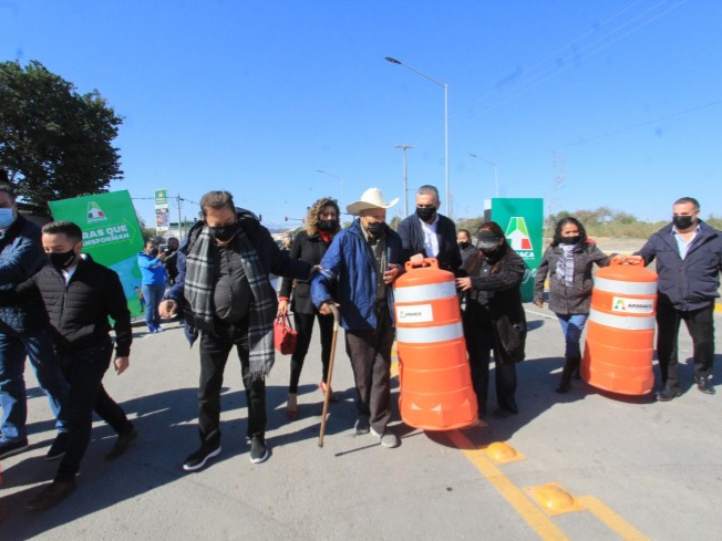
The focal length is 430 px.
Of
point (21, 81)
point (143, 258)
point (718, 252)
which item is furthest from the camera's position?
point (21, 81)

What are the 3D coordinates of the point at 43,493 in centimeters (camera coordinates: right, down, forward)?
(-202, 143, 269)

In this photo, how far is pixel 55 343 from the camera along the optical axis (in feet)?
9.70

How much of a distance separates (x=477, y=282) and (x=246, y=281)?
6.16 feet

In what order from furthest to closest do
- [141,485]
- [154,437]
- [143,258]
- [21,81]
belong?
[21,81]
[143,258]
[154,437]
[141,485]

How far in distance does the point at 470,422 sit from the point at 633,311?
6.52 feet

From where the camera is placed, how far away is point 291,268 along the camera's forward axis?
11.2 feet

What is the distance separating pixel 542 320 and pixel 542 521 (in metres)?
6.56

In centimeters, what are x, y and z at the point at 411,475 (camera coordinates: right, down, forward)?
(34, 140, 294)

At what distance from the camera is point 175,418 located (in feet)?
13.3

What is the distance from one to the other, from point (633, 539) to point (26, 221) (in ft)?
15.5

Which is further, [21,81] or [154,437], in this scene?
[21,81]

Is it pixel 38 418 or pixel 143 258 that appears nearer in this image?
pixel 38 418

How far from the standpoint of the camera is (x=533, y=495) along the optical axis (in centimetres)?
269

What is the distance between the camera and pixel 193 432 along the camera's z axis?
375 centimetres

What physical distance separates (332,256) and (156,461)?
6.78ft

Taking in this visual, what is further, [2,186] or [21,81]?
[21,81]

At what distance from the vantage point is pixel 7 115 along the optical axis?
2435 cm

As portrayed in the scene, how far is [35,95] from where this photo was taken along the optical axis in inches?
1001

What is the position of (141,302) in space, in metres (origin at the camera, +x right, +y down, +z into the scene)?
(-4.71, 0.69, 9.08)

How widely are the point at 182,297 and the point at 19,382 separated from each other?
1.71 meters

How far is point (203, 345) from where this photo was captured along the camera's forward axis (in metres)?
3.11

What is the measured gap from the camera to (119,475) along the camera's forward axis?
120 inches
